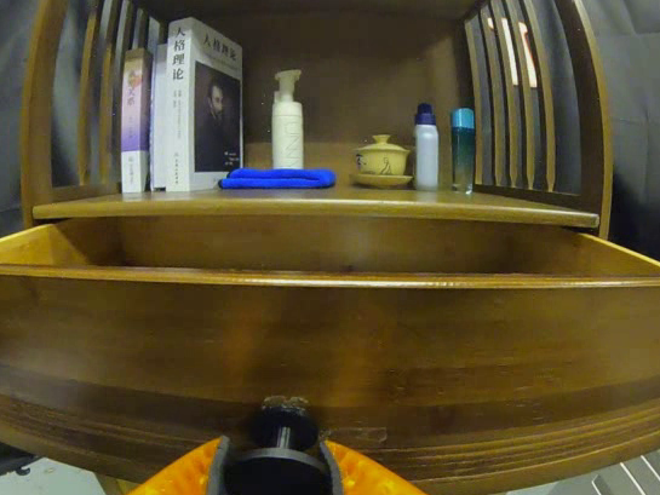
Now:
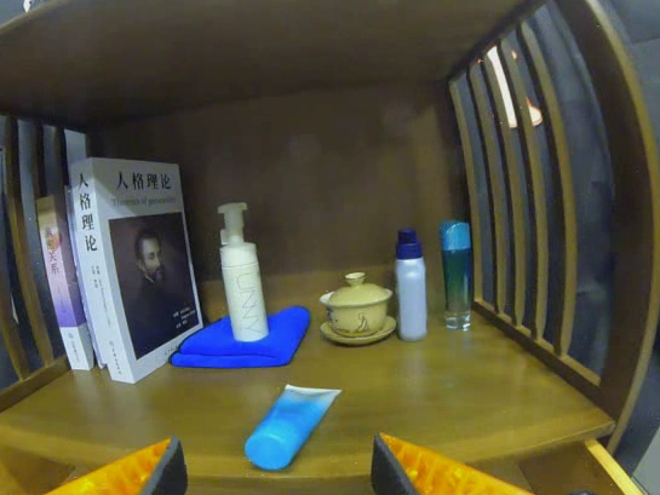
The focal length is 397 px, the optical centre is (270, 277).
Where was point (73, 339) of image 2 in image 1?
[132, 162]
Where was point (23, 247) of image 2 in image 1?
[107, 84]
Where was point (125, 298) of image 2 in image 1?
[196, 120]
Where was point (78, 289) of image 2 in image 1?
[149, 119]
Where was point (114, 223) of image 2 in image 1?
[198, 65]
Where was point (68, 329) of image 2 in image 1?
[130, 153]
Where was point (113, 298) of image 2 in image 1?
[187, 117]
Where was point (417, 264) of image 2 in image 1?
[432, 129]
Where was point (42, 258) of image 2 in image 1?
[121, 94]
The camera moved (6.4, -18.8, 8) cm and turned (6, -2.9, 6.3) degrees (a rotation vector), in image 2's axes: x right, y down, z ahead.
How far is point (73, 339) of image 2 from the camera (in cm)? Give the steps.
Same point in image 1: (132, 162)
Lens distortion: too large to triangulate
Depth ≈ 43.0 cm
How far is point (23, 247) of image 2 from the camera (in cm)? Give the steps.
Same point in image 1: (107, 84)
Lens distortion: too large to triangulate
Depth ≈ 39.0 cm
